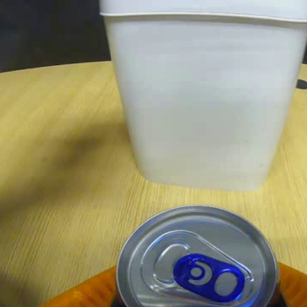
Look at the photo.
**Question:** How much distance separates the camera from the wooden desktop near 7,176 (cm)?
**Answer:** Looking through the camera, the wooden desktop near 7,176 is about 39.1 cm away.

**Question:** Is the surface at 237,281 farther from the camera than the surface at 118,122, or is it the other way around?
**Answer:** Depth comparison of the surface at 237,281 and the surface at 118,122: the farther is the surface at 118,122.

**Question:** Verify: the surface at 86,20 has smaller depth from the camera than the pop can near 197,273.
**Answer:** No

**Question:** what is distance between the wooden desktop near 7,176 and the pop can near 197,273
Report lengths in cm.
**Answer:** From the wooden desktop near 7,176 to the pop can near 197,273 it is 38.4 cm.

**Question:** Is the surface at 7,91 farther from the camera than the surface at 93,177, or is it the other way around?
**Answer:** Depth comparison of the surface at 7,91 and the surface at 93,177: the farther is the surface at 7,91.

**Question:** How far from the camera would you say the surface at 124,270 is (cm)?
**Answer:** As far as I can tell, the surface at 124,270 is 11.1 cm from the camera.

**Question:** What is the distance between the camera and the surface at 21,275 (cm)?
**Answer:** The surface at 21,275 sits 26.0 cm from the camera.

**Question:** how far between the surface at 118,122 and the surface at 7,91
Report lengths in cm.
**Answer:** The distance separating the surface at 118,122 and the surface at 7,91 is roughly 38.5 cm.

